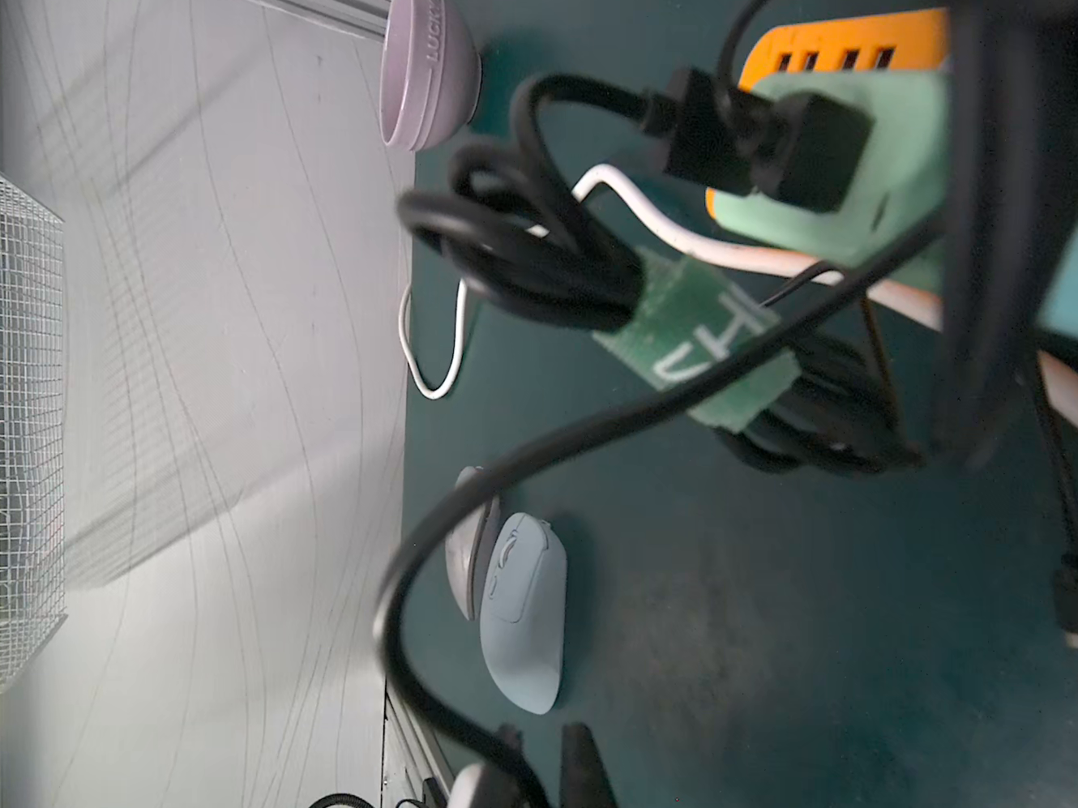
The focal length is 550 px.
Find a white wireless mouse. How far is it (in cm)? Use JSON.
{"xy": [524, 586], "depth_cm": 29.3}
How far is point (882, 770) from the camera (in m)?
0.155
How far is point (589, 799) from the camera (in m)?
0.071
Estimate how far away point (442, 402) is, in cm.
52.6
